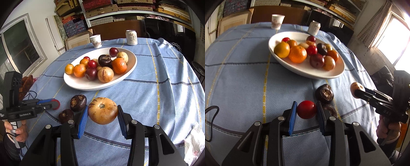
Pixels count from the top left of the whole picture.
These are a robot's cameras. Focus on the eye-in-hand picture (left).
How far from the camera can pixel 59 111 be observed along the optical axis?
0.193 meters

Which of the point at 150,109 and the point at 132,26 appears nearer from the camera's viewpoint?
the point at 150,109

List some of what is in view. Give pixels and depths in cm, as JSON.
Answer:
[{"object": "paper cup", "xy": [95, 41], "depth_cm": 43.8}, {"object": "larger dark fruit", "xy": [78, 103], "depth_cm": 17.5}, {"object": "drink can", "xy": [131, 37], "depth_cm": 34.8}, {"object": "tabletop", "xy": [160, 92], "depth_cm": 15.7}, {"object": "round tan fruit", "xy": [103, 110], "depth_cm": 10.7}, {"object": "smaller dark fruit", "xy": [66, 115], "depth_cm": 15.8}]

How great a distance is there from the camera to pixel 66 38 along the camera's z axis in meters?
1.362

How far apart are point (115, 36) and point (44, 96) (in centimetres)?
124.3

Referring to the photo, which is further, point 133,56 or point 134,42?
point 134,42

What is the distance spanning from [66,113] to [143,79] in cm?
21.7

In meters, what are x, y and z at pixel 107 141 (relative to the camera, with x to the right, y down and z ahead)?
(0.008, 0.100, 0.121)

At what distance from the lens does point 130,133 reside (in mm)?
66

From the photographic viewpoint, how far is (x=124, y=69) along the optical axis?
0.201 metres

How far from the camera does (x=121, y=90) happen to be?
19.4cm

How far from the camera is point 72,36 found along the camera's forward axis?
129.8 cm

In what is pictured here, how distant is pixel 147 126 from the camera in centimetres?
7.1

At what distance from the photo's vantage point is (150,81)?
0.188 meters

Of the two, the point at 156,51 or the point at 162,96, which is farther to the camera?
the point at 156,51

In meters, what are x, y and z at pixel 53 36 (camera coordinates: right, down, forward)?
(-0.966, -0.998, 1.075)

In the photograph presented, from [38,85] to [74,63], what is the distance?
0.884 feet

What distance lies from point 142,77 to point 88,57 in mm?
224
